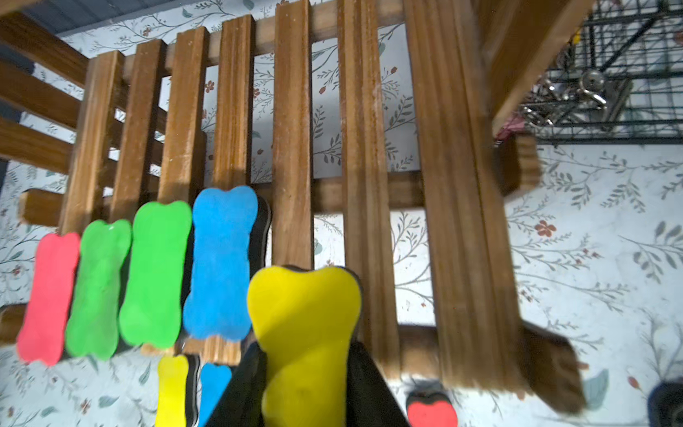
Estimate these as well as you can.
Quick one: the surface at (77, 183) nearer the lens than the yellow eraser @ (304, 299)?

No.

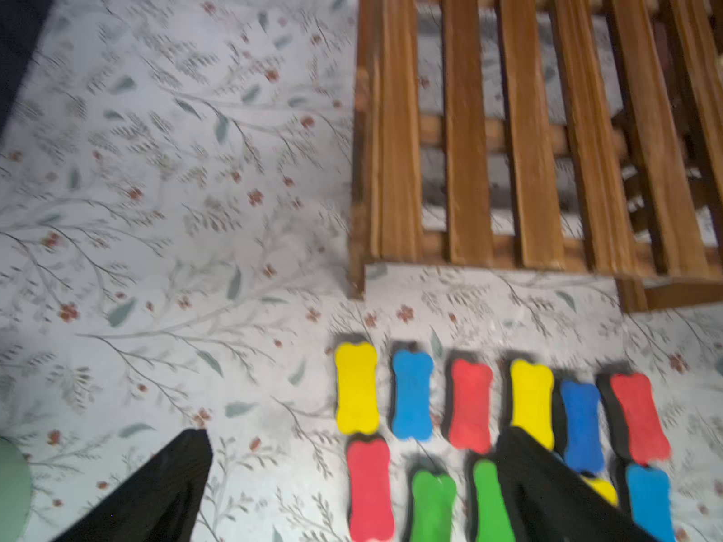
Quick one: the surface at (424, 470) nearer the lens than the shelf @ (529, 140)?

No.

